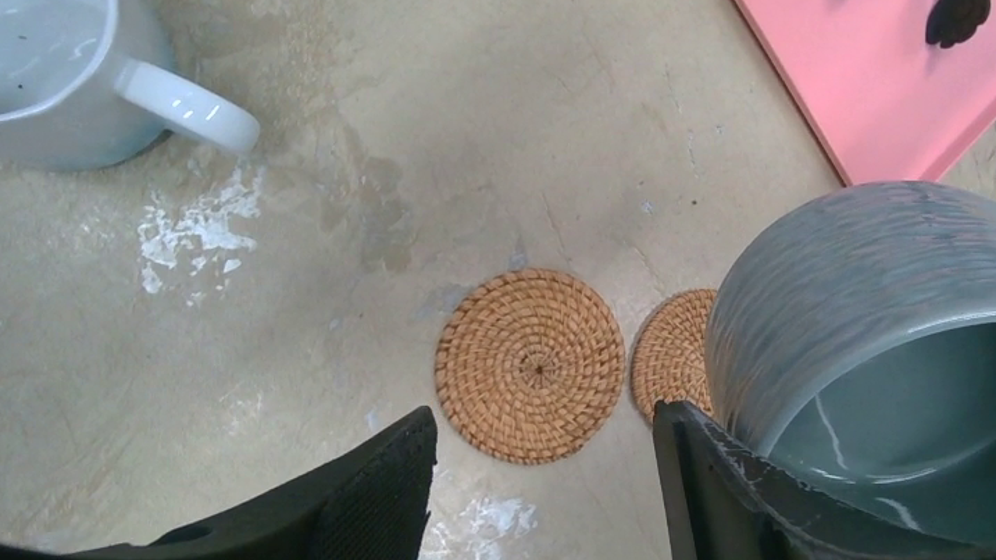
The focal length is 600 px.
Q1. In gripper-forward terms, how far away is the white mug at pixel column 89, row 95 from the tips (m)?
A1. about 0.098 metres

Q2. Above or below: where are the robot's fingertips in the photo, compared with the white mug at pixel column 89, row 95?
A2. below

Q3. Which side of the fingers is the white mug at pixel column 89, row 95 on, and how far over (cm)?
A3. left by 15.1 centimetres

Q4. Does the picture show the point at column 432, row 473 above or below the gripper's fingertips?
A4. below

